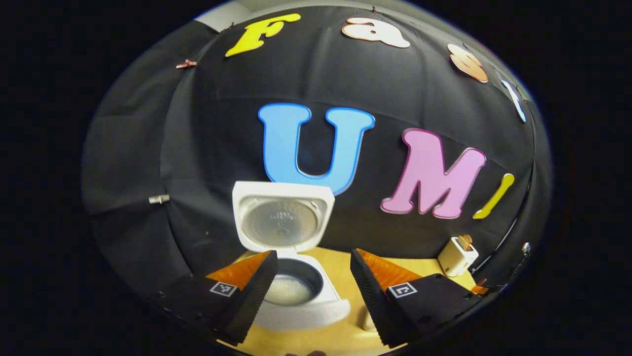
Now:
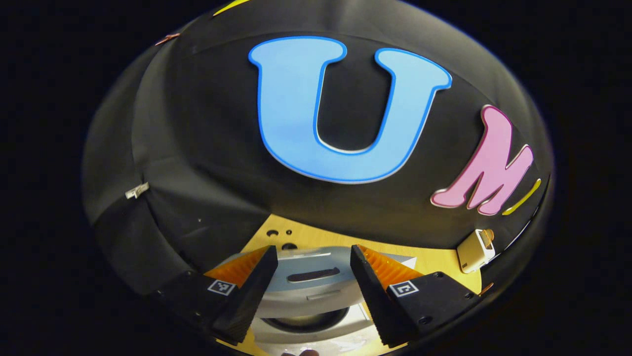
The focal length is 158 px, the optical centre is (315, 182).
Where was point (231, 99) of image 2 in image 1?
[245, 143]
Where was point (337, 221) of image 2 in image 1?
hidden
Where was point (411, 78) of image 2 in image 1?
[346, 126]
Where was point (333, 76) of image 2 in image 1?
[303, 131]
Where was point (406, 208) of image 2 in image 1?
[365, 215]
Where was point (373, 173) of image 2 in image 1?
[333, 190]
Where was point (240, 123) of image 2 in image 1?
[250, 159]
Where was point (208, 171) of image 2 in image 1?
[221, 193]
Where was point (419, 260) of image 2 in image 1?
hidden
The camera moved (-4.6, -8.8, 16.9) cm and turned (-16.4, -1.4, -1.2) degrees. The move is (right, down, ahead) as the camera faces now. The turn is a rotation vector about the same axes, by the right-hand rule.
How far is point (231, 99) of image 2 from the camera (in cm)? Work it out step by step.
In image 1: (245, 143)
Lens distortion: too large to triangulate
Estimated depth ~ 24.3 cm
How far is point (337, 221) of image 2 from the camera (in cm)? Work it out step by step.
In image 1: hidden, so can't triangulate
Estimated depth ~ 47.4 cm
